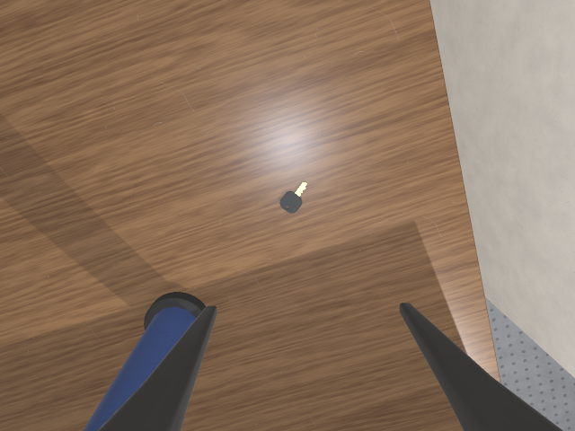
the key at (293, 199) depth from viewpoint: 44.6 centimetres
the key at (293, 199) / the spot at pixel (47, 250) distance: 34.2 centimetres
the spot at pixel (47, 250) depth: 46.7 centimetres
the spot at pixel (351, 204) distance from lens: 45.2 centimetres
